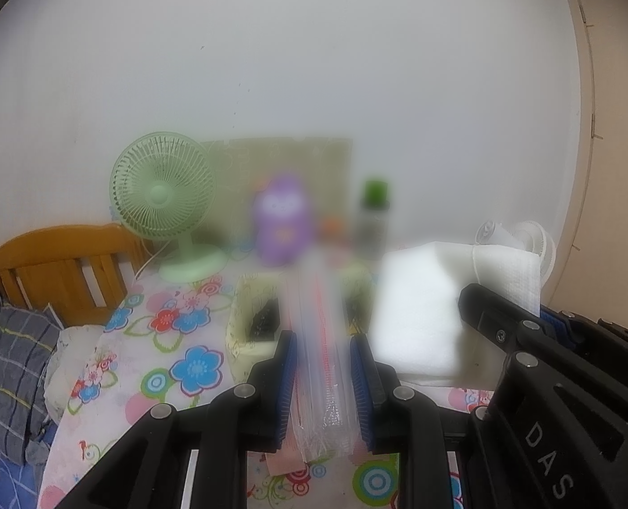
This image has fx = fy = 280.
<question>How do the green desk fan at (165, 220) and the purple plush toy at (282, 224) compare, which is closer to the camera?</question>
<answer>the green desk fan</answer>
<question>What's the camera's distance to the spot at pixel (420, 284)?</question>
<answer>126mm</answer>
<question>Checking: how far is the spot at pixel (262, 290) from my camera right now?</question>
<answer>408mm</answer>
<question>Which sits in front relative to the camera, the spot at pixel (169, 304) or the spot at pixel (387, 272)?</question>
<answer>the spot at pixel (387, 272)</answer>
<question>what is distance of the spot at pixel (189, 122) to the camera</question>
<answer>578mm</answer>
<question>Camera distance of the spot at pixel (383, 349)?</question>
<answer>117mm</answer>
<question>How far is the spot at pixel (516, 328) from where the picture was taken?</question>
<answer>78mm</answer>
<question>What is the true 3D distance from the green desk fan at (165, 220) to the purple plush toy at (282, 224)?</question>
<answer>258mm</answer>
